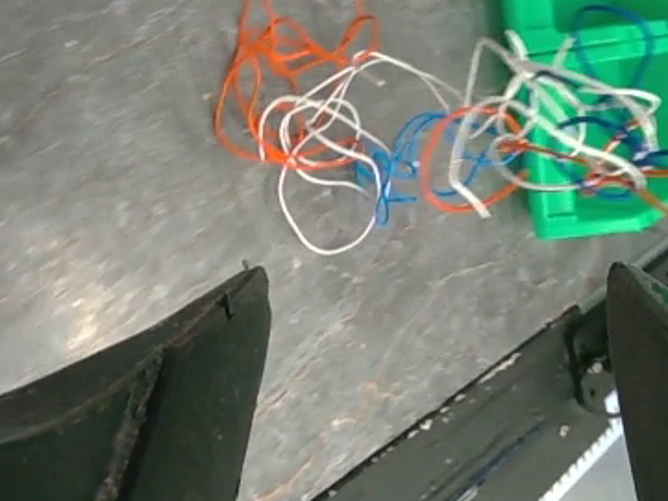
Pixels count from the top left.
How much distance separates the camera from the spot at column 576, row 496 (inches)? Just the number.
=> 21.8
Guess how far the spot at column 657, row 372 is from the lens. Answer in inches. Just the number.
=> 4.2
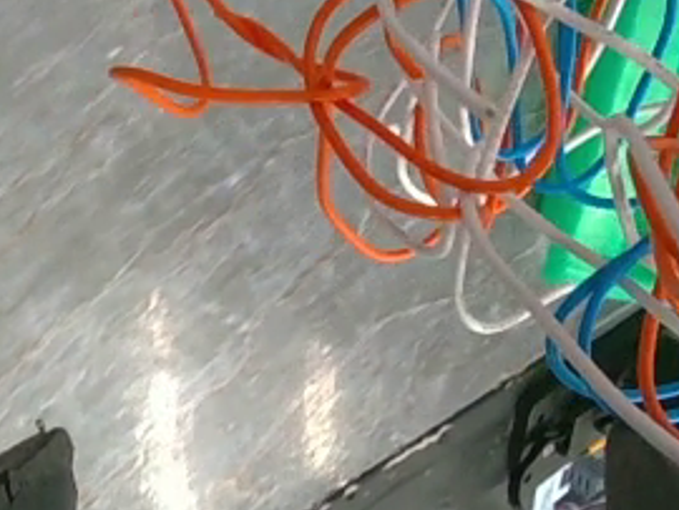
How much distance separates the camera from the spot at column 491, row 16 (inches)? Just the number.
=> 13.3
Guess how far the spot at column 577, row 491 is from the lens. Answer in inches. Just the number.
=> 21.5
